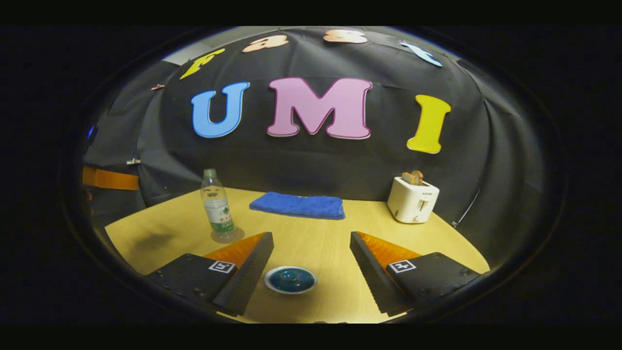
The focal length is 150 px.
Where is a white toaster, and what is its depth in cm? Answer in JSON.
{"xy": [413, 199], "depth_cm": 42.4}
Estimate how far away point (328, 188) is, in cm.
65.6
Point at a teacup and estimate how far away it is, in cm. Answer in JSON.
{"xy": [290, 280], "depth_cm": 22.0}
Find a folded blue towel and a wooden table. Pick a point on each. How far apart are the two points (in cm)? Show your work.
Folded blue towel: pixel (299, 204), depth ≈ 58.7 cm
Wooden table: pixel (311, 243), depth ≈ 37.9 cm
Difference in the image plane ≈ 9.3 cm
Depth difference = 58.7 - 37.9 = 20.8 cm
Total distance = sqrt(difference in the image plane^2 + depth difference^2) = sqrt(9.3^2 + 20.8^2) = 22.8 cm
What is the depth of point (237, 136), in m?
0.60
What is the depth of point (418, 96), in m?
0.43
